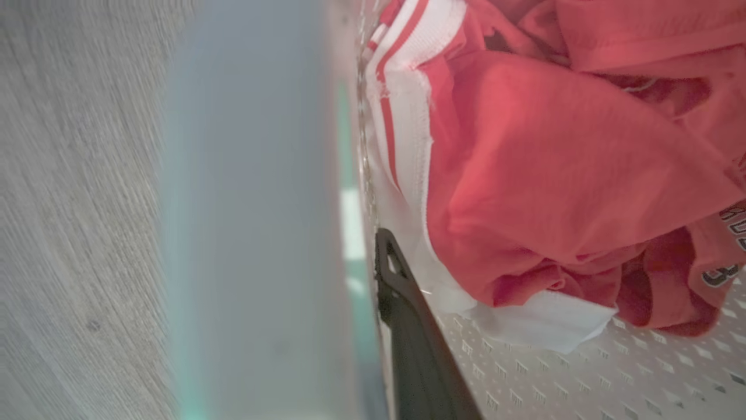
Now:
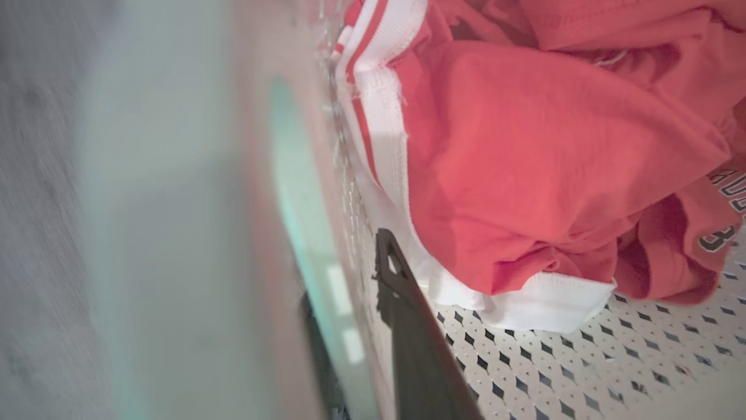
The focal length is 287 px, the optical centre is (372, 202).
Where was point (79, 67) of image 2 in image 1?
out of view
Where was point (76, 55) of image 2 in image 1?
out of view
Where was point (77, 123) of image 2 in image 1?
out of view
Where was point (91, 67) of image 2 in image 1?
out of view
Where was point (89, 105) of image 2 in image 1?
out of view
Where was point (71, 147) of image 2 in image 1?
out of view
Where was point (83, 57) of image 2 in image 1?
out of view
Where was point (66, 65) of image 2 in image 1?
out of view
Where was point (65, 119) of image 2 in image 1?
out of view
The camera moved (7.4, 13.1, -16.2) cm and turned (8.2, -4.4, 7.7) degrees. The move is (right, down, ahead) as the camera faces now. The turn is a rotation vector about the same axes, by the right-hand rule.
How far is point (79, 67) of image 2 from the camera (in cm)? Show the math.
In image 1: out of view, so can't triangulate
Depth ≈ 32.8 cm
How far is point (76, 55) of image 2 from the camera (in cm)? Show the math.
In image 1: out of view, so can't triangulate
Depth ≈ 32.5 cm
